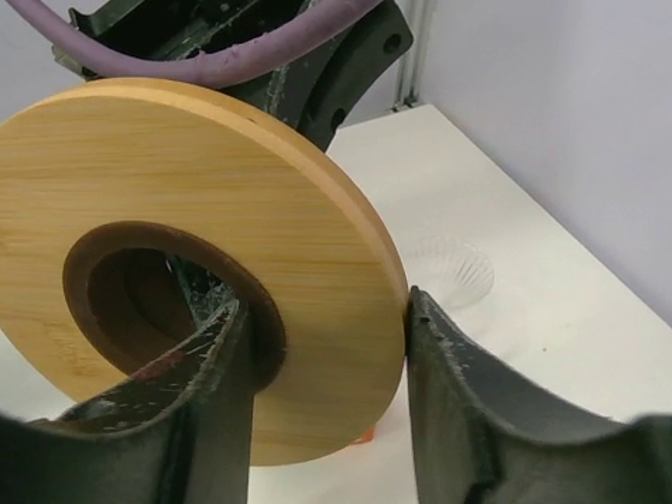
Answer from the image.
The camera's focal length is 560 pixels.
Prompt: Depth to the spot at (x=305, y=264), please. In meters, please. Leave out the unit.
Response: 0.123

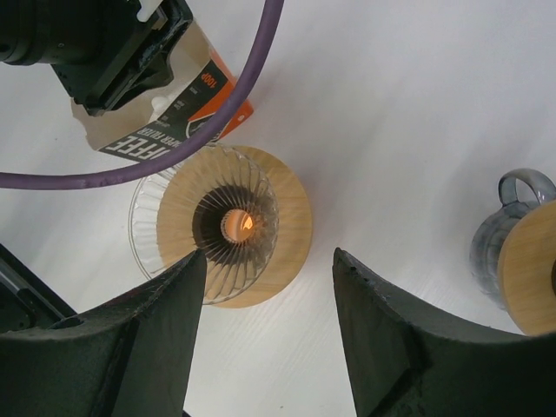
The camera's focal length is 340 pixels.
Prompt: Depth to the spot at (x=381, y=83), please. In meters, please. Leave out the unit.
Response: 0.375

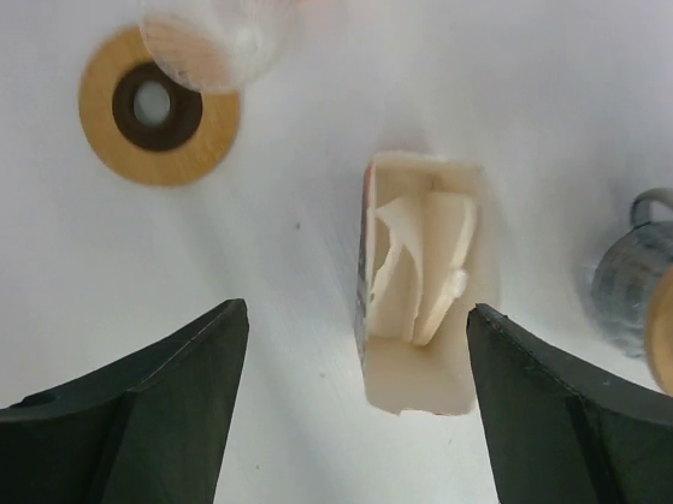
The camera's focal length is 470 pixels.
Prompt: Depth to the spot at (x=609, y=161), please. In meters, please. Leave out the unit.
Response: 0.351

